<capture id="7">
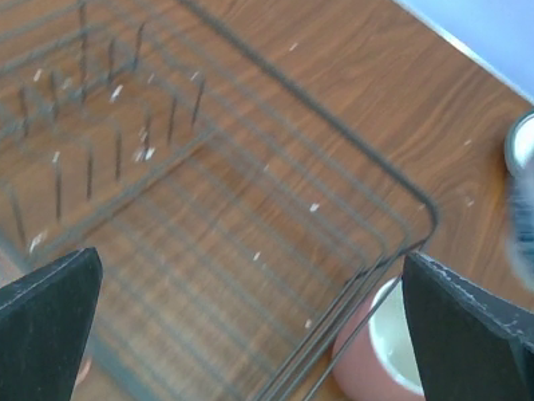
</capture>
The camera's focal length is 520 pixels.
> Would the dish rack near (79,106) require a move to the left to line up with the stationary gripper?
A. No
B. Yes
A. No
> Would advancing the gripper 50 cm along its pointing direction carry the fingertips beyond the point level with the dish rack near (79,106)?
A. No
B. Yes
B. Yes
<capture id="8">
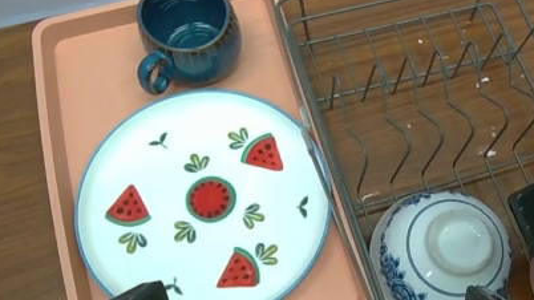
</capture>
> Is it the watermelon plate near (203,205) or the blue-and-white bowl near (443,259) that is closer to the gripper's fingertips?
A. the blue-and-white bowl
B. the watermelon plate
A. the blue-and-white bowl
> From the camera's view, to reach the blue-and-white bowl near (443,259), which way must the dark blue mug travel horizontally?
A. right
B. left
A. right
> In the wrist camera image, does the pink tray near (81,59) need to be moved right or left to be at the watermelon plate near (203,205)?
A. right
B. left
A. right
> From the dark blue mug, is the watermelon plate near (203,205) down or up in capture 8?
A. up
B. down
B. down
